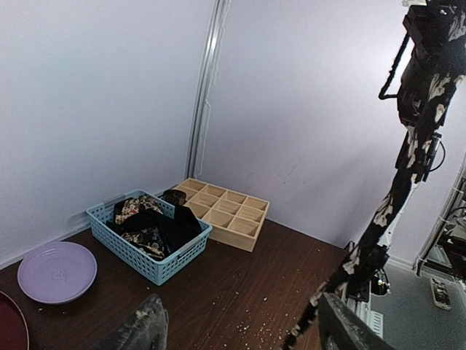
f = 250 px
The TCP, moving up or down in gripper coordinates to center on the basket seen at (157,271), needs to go 29 cm down.
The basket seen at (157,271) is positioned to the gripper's left.
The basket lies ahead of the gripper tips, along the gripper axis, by 29 cm.
